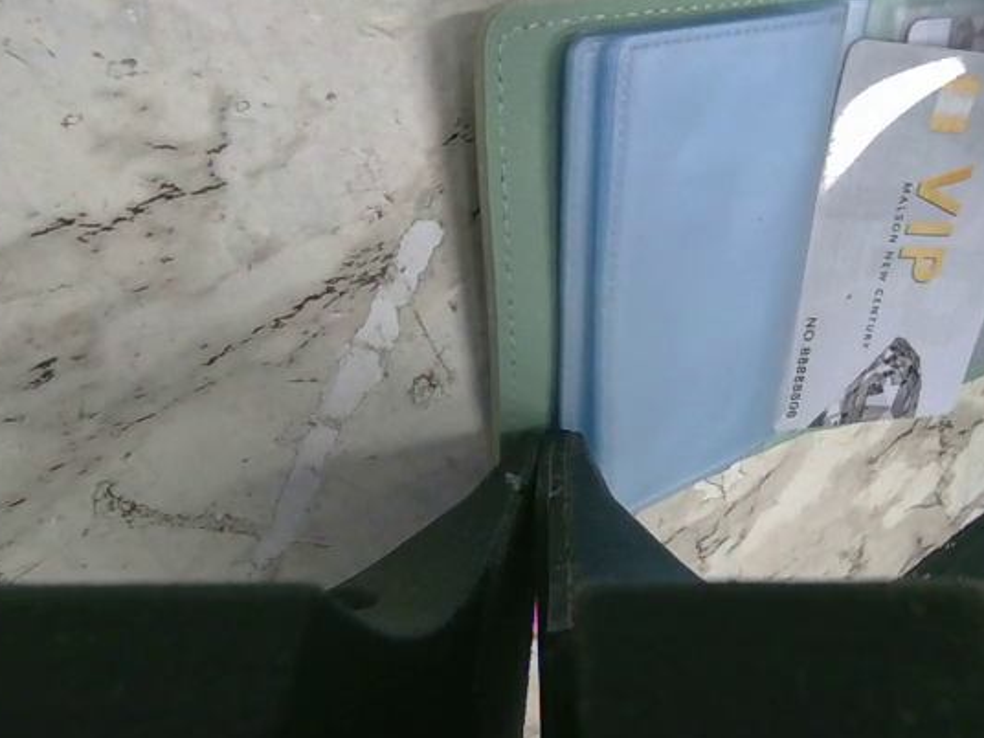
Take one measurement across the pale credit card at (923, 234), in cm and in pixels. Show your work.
Real size ~ 8.6 cm
Edge pixels: (890, 417), (958, 52)
Size in pixels = sqrt((958 - 890)**2 + (417 - 52)**2) = 371 px
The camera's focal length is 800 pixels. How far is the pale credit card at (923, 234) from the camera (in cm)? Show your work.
Distance from the camera = focal length * real size / size in pixels = 800 * 8.6 / 371 = 18.5 cm
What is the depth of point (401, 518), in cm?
14.4
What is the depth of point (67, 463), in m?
0.110
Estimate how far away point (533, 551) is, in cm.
8.9
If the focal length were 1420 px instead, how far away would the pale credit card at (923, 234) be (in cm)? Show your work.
Distance from the camera = focal length * real size / size in pixels = 1420 * 8.6 / 371 = 32.9 cm
